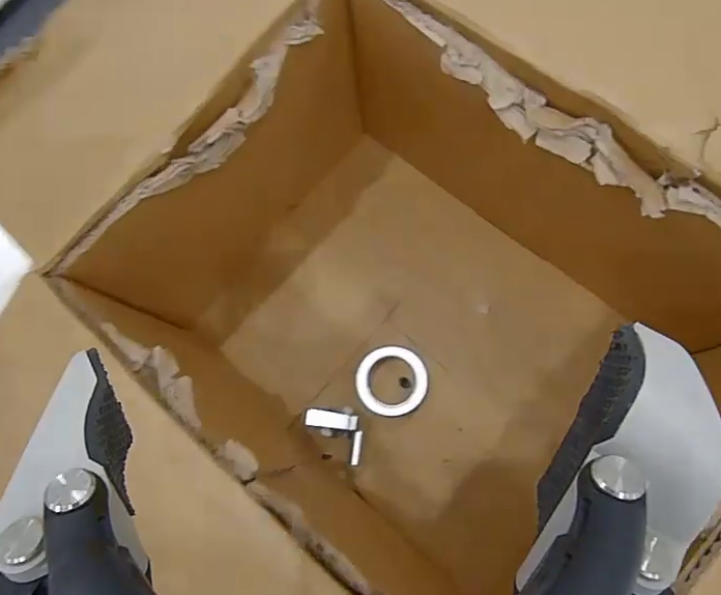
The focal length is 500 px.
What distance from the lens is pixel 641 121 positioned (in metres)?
0.225

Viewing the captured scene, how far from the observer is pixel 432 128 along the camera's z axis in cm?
33.0

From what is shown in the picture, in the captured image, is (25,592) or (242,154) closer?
(25,592)

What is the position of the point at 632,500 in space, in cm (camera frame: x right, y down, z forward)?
(4.3, 3.3, 7.7)

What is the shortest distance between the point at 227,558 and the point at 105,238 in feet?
0.546

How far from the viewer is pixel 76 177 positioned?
253 mm

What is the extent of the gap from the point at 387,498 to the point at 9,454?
0.224 meters

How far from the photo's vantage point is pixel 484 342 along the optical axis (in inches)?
14.03

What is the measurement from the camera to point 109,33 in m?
0.273

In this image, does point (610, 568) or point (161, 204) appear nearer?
point (610, 568)

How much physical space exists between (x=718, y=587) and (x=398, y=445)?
0.201 metres

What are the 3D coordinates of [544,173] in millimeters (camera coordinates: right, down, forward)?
(101, -70, 280)

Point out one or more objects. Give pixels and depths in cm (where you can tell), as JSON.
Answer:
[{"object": "small metal bracket", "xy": [337, 424], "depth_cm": 33.3}, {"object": "metal ring", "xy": [396, 383]}]

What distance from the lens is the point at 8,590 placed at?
0.253 ft

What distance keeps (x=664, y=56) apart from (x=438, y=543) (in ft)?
1.027

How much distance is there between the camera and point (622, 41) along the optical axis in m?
0.234

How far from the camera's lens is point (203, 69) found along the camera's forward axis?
0.262 meters

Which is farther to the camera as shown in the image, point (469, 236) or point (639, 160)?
point (469, 236)
